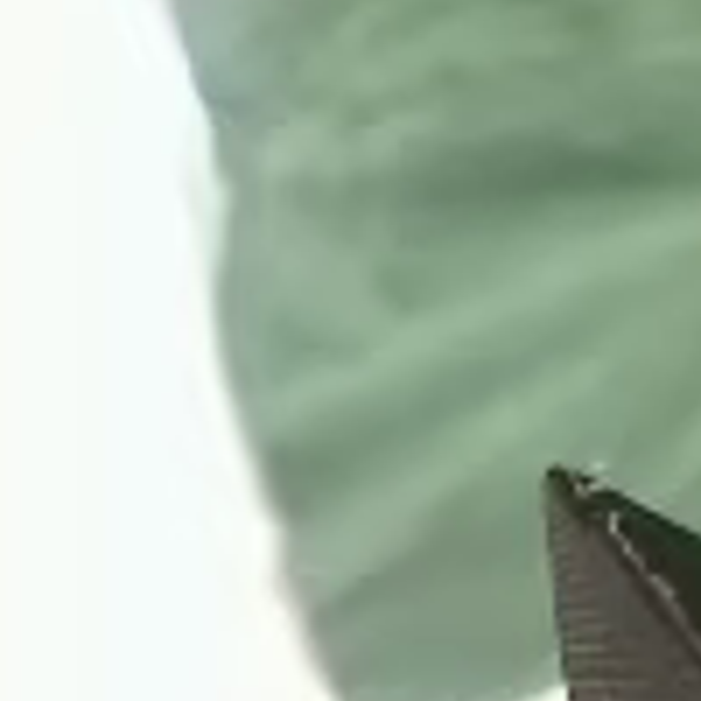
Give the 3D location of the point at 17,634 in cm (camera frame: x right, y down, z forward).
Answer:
(-5.6, 4.8, 28.1)

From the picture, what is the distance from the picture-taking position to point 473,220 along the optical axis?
250mm

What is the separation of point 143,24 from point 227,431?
87mm

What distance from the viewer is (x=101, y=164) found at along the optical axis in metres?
0.207

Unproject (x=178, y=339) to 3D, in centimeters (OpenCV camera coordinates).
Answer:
(-2.5, -0.1, 24.1)

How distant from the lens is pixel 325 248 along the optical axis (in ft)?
0.785

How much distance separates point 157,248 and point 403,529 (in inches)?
4.14

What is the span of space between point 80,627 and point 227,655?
40 mm

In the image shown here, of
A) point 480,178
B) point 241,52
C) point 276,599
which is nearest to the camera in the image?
point 241,52

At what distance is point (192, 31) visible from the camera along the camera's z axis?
197 mm

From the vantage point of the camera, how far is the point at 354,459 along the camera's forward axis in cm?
28.6

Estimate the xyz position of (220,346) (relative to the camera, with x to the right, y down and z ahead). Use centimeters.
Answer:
(-1.9, -0.1, 24.6)

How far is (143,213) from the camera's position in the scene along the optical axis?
0.217 meters

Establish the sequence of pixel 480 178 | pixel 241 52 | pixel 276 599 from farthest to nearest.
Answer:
pixel 276 599 > pixel 480 178 > pixel 241 52

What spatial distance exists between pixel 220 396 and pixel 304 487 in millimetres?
36

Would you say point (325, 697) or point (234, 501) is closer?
point (234, 501)

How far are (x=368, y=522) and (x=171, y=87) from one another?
4.80 inches

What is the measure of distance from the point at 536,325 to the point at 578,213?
0.026 m

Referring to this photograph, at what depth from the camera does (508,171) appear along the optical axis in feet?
0.803

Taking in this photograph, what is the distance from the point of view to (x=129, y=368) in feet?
0.789

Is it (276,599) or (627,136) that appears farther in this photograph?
(276,599)

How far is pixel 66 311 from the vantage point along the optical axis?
22.5cm
